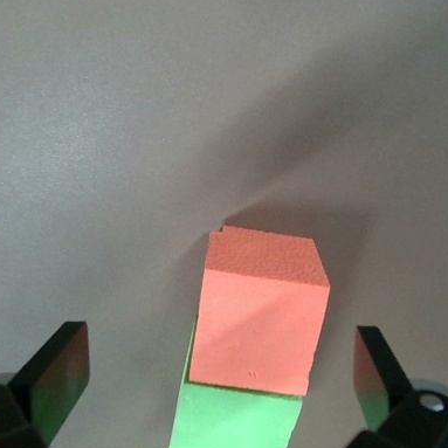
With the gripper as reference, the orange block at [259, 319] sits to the right.
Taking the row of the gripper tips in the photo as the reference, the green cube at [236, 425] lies below it.
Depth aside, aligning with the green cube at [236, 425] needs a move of 3 mm to the right and 68 mm down.
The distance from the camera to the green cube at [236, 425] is 229 mm.
